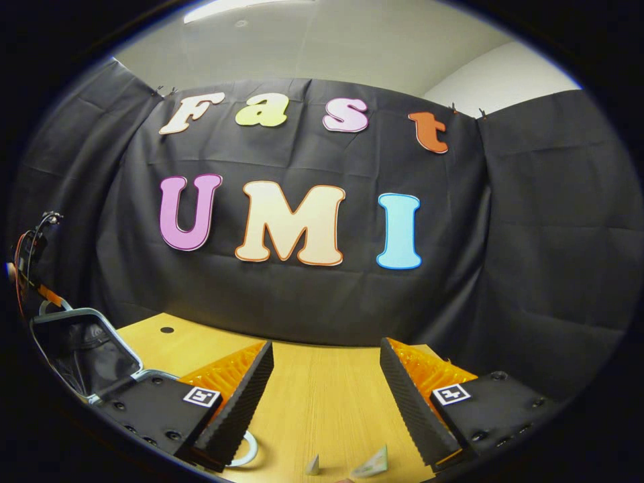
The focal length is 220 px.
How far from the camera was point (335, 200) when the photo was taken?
71.5 cm

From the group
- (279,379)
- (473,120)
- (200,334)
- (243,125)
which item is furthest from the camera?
(473,120)

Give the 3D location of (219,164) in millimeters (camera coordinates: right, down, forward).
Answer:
(-373, -316, 668)

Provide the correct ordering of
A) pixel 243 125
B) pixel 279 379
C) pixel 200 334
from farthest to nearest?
pixel 243 125 > pixel 200 334 > pixel 279 379

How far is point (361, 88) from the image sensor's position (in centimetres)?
76.4

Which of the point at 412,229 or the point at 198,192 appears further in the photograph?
the point at 412,229

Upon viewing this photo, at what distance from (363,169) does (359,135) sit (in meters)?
0.174

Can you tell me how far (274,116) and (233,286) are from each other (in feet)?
2.464

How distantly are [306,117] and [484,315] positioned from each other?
4.026 feet

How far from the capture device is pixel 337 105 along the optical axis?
0.746 meters

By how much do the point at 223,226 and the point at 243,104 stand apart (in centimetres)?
62.4

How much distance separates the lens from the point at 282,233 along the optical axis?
682mm

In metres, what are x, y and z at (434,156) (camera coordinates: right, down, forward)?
(0.478, -0.418, 0.766)

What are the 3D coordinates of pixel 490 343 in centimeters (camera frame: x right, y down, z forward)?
(72.7, 49.3, 61.0)

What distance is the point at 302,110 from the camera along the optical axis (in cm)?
72.5

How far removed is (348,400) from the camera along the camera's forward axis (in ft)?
1.276

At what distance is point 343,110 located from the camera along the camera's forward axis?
0.747m

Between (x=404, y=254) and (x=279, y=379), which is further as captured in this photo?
(x=404, y=254)

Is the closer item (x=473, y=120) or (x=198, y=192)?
(x=198, y=192)

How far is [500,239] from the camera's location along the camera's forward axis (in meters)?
0.696

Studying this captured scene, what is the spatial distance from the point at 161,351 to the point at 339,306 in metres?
0.619

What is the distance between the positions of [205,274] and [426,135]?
1092 millimetres

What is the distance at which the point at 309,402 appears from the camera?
37.7cm
